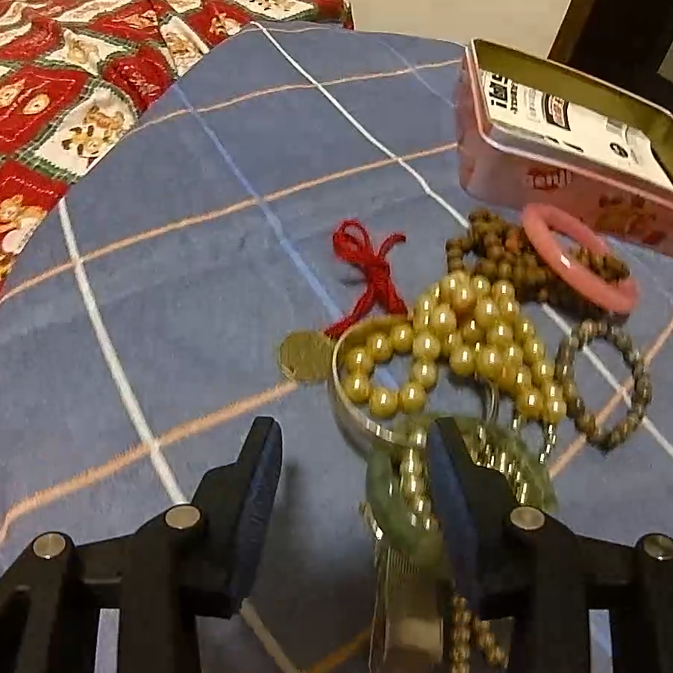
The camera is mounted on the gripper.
Is the gold coin's width bigger than 0.01m? Write 1 for yes and 0 for no.
Answer: 1
Given the blue checked cloth and the gold coin, return the one closer to the camera.
Answer: The blue checked cloth sits closer.
Tell me how far it is between the blue checked cloth at (124, 364) and the gold coin at (307, 351). Use m.
Answer: Around 0.070m.
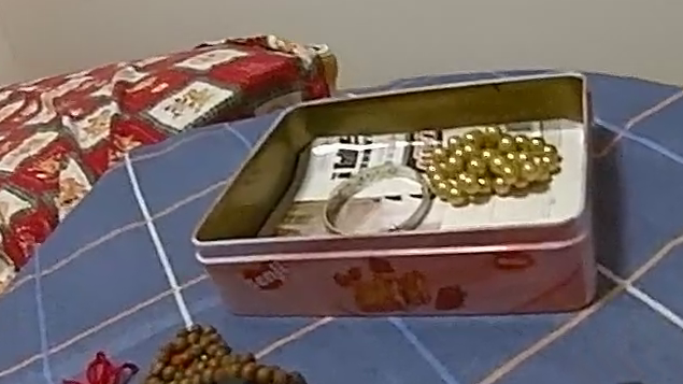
Is the pink tin box's width bigger than 0.11m? Write 1 for yes and 0 for no.
Answer: 1
